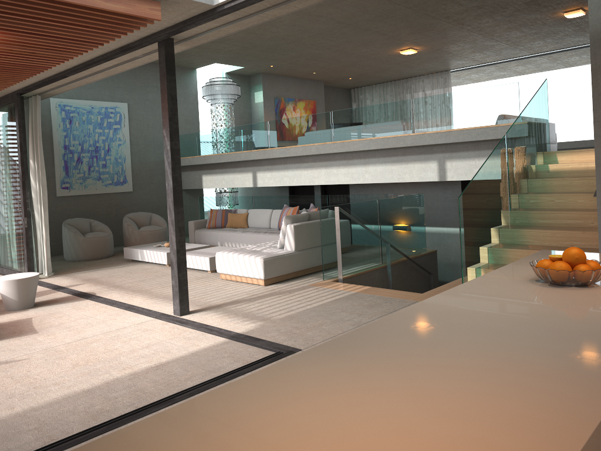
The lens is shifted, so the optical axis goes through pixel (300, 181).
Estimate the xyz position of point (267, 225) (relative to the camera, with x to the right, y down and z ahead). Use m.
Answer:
(-0.64, 0.86, 10.15)

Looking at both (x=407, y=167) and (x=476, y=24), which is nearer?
(x=407, y=167)

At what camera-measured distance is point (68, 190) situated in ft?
36.1

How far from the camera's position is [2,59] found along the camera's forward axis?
5.31m

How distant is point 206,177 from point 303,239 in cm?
557

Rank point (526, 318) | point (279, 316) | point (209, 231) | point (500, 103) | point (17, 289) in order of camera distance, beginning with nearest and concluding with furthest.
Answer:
1. point (526, 318)
2. point (279, 316)
3. point (17, 289)
4. point (500, 103)
5. point (209, 231)

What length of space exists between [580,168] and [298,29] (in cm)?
596

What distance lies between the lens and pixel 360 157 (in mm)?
9179

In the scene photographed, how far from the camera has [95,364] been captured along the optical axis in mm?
4229

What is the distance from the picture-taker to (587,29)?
11.6m

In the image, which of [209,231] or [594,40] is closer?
[594,40]

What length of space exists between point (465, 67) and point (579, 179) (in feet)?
32.2

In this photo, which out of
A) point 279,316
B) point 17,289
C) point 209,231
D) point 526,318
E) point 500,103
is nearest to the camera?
point 526,318

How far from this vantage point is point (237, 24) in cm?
514

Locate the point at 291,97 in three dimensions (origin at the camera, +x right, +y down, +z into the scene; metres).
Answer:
(-0.27, -2.49, 15.34)

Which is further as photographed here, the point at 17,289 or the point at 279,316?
the point at 17,289

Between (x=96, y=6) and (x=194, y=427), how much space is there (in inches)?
139

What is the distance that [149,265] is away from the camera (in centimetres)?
889

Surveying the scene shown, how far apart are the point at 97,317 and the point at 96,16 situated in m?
3.30

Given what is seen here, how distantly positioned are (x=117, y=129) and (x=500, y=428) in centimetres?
1182

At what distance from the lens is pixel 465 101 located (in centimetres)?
770

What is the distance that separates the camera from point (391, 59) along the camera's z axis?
13666 mm

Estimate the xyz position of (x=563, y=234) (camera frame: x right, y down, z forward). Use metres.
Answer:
(2.77, 0.55, 5.46)
